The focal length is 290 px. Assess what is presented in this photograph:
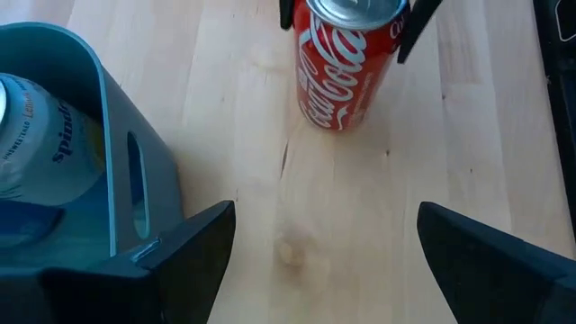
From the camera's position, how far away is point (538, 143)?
0.244 meters

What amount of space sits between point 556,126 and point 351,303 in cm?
22.9

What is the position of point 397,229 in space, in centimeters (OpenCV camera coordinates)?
(8.5, 5.1, 23.1)

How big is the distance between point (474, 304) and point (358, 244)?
157mm

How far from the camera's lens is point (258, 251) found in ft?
0.761

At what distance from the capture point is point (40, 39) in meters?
0.157

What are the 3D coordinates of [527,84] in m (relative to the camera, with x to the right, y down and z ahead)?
(0.213, -0.072, 0.259)

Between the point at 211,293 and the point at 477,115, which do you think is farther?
the point at 477,115

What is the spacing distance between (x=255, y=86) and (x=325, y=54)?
0.417ft

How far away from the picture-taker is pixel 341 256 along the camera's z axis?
228mm

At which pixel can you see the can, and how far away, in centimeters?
[346, 67], 15.8 centimeters

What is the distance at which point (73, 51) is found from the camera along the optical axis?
0.520 feet

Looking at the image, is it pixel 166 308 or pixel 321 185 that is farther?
pixel 321 185

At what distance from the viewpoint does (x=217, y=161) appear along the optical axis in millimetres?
254

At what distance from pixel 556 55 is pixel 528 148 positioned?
93mm

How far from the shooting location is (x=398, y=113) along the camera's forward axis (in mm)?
257

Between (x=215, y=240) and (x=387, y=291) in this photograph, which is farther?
(x=387, y=291)

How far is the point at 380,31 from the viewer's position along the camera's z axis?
0.141m
